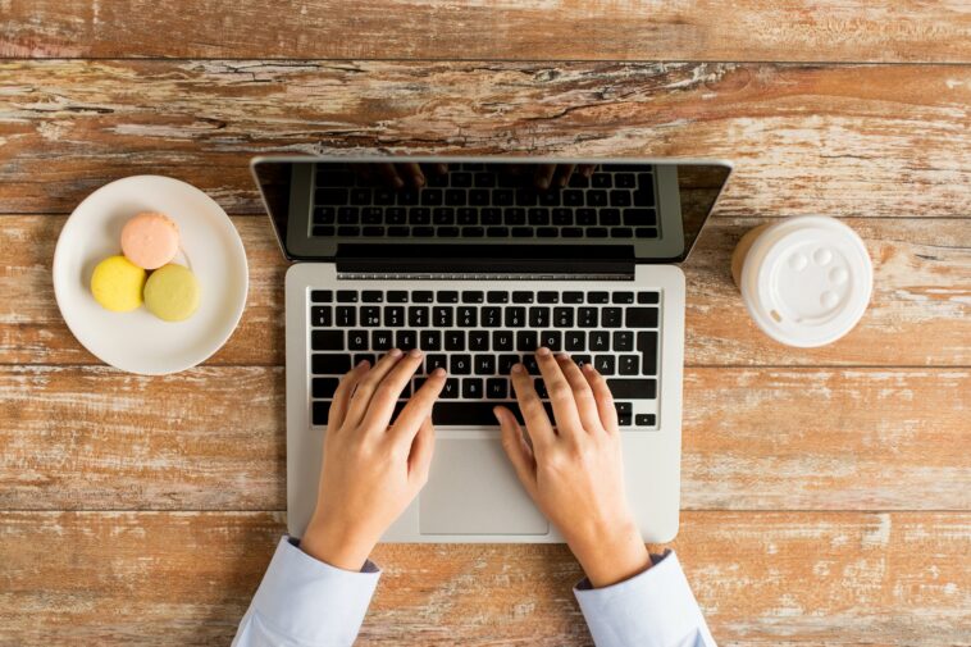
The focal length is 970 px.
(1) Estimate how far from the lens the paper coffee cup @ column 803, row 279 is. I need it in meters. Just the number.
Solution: 0.746
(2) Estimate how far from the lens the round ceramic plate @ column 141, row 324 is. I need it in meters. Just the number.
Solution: 0.786
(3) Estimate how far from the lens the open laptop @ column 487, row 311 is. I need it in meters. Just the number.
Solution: 0.783
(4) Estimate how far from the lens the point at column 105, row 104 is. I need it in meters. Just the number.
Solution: 0.792
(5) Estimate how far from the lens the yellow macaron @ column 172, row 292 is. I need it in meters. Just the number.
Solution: 0.763
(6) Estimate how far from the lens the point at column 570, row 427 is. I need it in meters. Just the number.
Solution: 0.768
